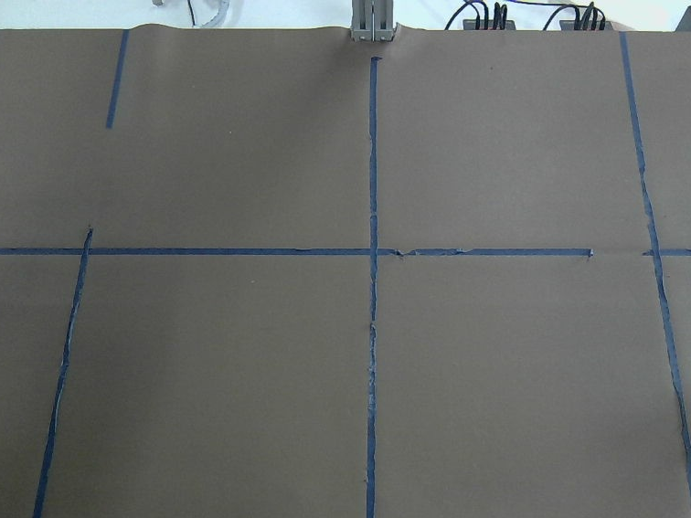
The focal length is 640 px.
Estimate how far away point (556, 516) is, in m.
0.771
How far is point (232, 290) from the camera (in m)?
0.876
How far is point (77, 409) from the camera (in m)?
0.815
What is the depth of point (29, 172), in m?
0.937
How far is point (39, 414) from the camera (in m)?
0.813
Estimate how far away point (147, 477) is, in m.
0.788
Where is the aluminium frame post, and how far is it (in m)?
(371, 20), 0.992 m
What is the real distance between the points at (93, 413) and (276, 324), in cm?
25.6
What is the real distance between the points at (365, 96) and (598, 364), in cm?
53.5
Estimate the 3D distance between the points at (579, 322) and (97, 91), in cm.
80.0
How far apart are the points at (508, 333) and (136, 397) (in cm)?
49.3
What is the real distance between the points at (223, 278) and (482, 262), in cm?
36.0
